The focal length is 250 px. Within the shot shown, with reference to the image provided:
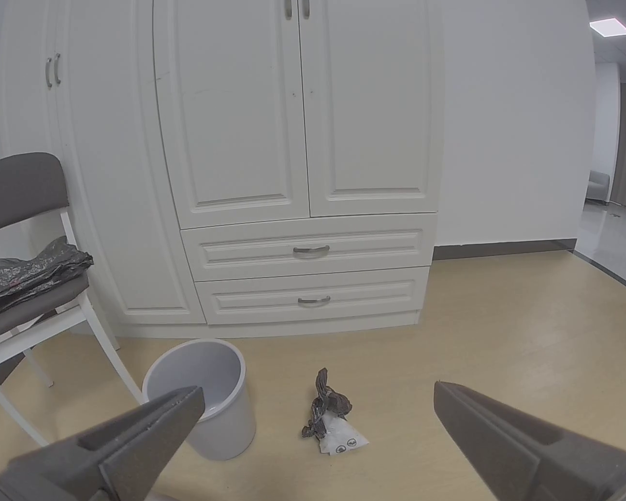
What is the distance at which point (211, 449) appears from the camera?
432mm

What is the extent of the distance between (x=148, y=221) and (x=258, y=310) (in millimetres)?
466

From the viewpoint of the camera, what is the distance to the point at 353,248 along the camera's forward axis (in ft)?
2.499

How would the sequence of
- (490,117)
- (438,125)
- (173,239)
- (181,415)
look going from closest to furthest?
(181,415), (438,125), (173,239), (490,117)

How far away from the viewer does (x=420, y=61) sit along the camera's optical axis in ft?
1.813

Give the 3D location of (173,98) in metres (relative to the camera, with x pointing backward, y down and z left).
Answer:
(-0.566, -0.412, 0.374)

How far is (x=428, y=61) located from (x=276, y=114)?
439 mm

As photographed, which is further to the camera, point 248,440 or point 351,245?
point 351,245

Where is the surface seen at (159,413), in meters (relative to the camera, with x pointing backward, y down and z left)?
(-0.060, 0.049, 0.047)

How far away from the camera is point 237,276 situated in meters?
0.784

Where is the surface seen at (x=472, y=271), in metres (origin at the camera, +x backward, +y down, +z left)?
(-1.265, 0.108, -0.898)

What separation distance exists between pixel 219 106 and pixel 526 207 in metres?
1.742

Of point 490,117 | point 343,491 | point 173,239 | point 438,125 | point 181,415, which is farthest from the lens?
point 490,117

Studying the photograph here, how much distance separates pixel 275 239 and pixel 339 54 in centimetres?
53.7

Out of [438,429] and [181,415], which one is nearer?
[181,415]

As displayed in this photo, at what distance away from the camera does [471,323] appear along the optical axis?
88.2 centimetres

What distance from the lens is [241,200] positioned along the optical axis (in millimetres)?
693

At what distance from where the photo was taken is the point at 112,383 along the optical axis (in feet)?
2.155

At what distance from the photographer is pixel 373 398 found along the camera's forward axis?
633 millimetres

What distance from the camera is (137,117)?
574 mm

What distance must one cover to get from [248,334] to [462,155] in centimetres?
133.7

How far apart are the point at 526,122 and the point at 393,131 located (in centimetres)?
115.8

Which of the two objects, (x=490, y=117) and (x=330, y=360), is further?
(x=490, y=117)
